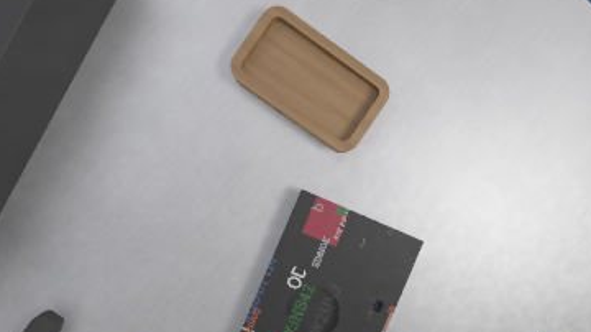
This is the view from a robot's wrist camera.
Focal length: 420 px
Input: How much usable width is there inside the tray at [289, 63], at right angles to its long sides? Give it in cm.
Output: approximately 3.9 cm
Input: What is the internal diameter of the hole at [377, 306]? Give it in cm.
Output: approximately 0.8 cm
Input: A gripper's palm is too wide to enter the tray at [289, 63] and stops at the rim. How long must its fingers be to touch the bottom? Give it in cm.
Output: approximately 0.8 cm
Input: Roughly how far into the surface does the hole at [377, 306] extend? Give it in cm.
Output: approximately 0.6 cm
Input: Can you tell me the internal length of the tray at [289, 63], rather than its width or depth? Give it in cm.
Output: approximately 7.7 cm
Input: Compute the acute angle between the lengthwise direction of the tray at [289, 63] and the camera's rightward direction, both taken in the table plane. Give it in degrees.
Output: approximately 34 deg
